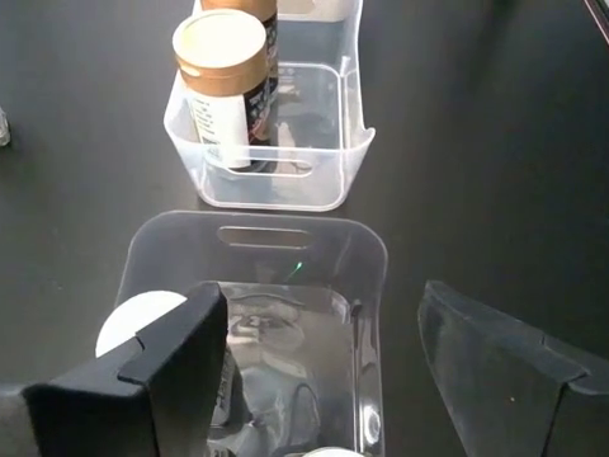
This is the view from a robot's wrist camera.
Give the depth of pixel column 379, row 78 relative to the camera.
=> Approx. 42.7 cm
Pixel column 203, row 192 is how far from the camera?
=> Approx. 31.9 cm
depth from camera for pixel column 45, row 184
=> Approx. 33.7 cm
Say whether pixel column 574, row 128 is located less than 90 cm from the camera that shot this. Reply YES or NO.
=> YES
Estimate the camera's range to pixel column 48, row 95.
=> Approx. 39.2 cm
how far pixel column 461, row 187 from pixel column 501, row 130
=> Approx. 8.7 cm
